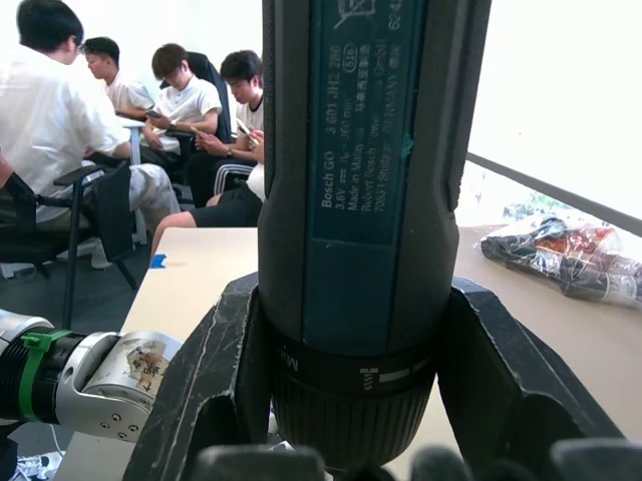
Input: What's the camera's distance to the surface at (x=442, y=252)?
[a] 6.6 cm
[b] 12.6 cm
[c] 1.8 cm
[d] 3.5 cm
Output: [a]
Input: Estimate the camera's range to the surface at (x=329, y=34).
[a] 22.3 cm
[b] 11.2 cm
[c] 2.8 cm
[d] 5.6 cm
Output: [d]
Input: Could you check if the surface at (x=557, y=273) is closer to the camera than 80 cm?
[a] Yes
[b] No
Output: [a]
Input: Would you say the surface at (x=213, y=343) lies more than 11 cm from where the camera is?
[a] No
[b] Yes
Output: [a]
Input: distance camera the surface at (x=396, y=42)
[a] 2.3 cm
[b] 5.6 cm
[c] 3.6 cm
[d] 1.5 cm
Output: [b]
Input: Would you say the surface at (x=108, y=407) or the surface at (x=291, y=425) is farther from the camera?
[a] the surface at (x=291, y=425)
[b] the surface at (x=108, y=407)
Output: [b]
